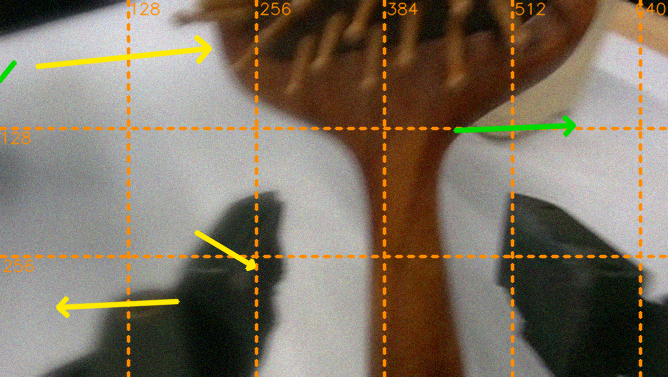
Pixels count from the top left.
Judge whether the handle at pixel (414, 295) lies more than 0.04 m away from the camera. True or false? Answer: True
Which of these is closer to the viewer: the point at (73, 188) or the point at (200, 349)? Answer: The point at (200, 349), I think.
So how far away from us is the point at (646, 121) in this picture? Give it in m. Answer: It's about 0.291 m away.
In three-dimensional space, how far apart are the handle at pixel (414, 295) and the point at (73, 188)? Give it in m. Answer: Around 0.282 m, point to point.
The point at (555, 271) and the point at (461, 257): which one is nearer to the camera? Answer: The point at (555, 271), by the look of it.
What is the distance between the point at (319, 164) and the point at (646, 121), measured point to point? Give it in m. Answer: ~0.223 m
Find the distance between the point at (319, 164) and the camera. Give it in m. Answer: Around 0.289 m.
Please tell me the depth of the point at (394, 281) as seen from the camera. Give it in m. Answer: Somewhere near 0.086 m.
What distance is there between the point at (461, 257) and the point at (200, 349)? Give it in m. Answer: I get 0.183 m.
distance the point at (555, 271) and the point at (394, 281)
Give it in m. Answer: 0.029 m or so.
